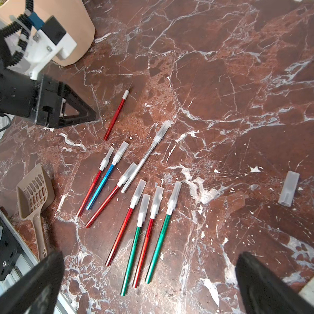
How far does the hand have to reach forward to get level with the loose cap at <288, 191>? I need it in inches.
4.5 in.
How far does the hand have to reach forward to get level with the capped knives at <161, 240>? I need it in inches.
4.7 in.
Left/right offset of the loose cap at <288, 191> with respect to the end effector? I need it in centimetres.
That's 17.0 cm to the right.
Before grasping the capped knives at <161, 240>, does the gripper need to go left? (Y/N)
N
